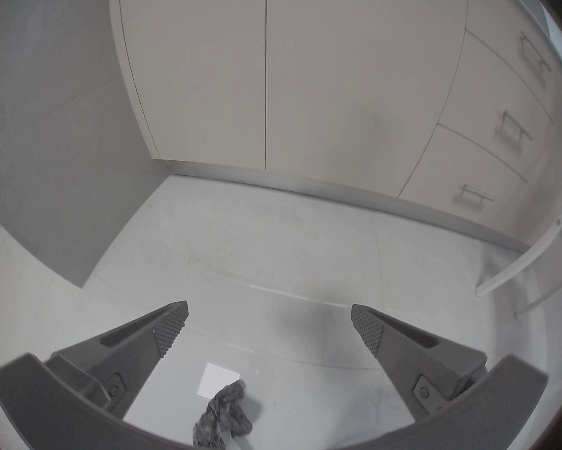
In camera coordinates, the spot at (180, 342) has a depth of 11 in.
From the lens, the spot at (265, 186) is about 23 in away.
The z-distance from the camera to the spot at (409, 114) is 11 in.
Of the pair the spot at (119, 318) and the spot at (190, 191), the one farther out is the spot at (190, 191).
